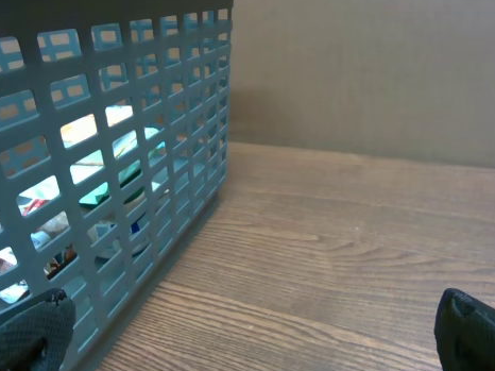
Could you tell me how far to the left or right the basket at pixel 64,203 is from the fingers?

Approximately 11.0 cm left.

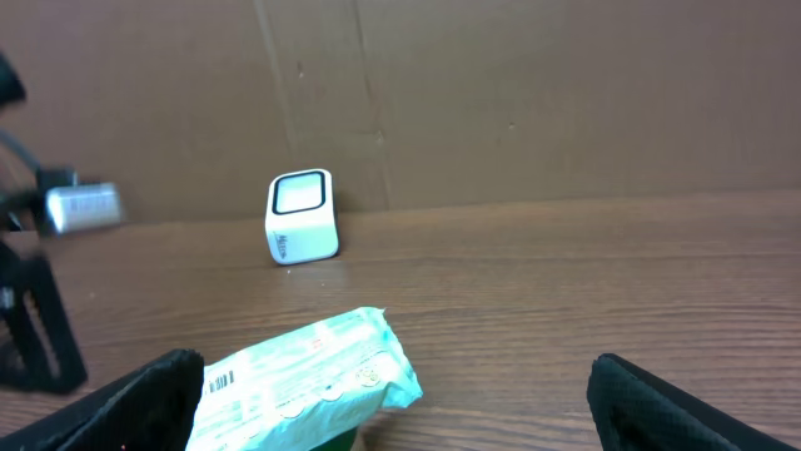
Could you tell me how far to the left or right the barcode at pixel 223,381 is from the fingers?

Approximately 9.2 cm left.

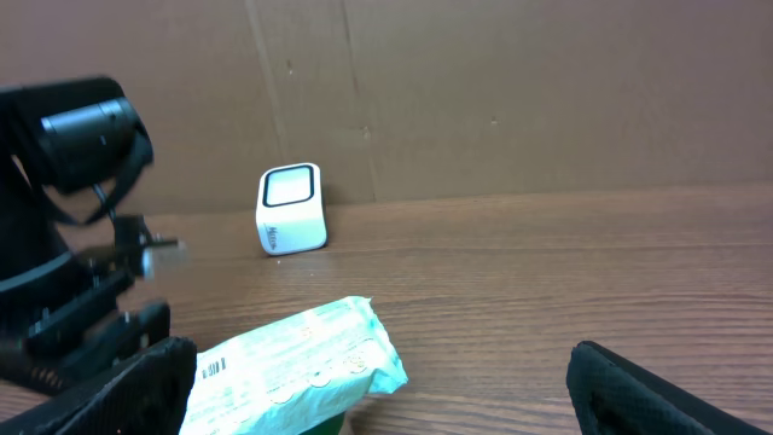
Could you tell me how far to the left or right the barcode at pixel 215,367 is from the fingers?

Approximately 9.1 cm left.

